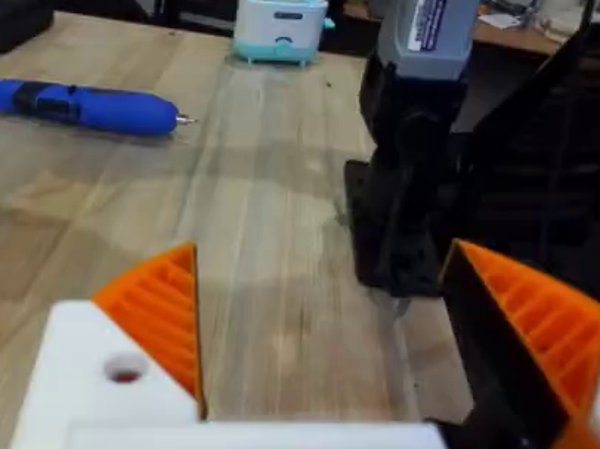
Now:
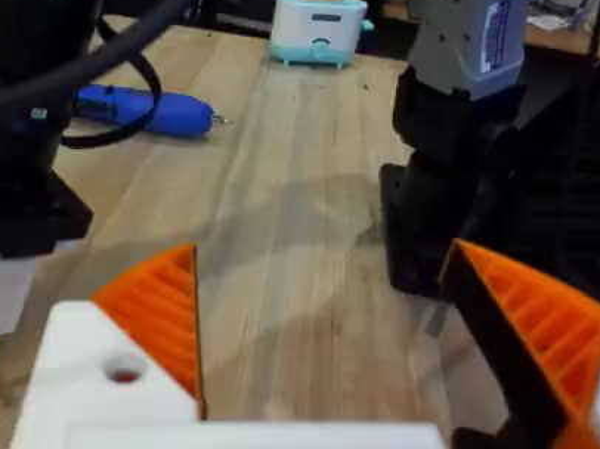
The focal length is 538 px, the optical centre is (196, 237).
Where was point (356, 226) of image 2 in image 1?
[322, 221]
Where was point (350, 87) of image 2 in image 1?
[314, 85]
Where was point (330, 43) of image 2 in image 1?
[292, 41]
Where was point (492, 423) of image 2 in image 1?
[459, 414]
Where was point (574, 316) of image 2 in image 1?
on the gripper
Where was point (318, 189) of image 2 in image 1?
[284, 186]
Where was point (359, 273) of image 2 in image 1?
[326, 269]
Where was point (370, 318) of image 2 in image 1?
[338, 312]
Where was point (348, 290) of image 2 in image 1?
[316, 285]
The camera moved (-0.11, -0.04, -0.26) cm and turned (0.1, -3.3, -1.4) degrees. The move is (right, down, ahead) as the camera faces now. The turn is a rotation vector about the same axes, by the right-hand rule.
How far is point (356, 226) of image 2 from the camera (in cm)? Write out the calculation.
In image 1: (322, 221)
Lens distortion: small
Corrected for the turn = (322, 221) rotated by (-0.1, 3.3, 1.4) degrees = (356, 225)
Shift in y = 225 - 226 = -1 px, too small to triangulate
Depth: about 49.7 cm
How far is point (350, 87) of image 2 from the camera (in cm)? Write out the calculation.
In image 1: (314, 85)
Lens distortion: small
Corrected for the turn = (314, 85) rotated by (-0.1, 3.3, 1.4) degrees = (351, 87)
Shift in x = 351 - 350 = 1 px, too small to triangulate
Depth: about 77.0 cm
